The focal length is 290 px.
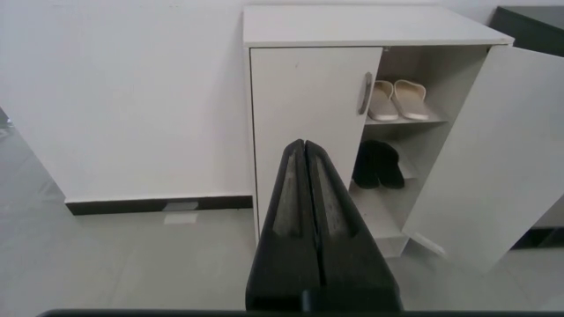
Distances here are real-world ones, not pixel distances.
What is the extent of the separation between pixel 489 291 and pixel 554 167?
1.929ft

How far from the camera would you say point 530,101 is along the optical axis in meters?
0.619

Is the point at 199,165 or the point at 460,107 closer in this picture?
the point at 460,107

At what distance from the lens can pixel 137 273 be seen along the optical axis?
0.992m

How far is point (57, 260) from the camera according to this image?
101.3 cm

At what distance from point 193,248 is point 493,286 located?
1094mm

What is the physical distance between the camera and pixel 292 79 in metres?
0.590

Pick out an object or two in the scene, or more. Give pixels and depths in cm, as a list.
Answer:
- closed door (307, 97): 62.1 cm

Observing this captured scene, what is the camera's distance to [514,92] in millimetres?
630

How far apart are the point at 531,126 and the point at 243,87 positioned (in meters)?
0.724

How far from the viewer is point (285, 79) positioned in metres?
0.589

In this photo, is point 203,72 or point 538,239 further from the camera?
point 538,239

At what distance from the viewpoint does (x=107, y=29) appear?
0.737 meters

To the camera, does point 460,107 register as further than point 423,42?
Yes

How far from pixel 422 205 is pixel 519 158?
0.284 metres

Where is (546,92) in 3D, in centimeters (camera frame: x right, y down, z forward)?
(55.9, -14.5, 59.7)

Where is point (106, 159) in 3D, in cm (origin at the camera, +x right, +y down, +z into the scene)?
(-60.9, -0.5, 100.2)

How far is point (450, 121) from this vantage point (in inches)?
29.40
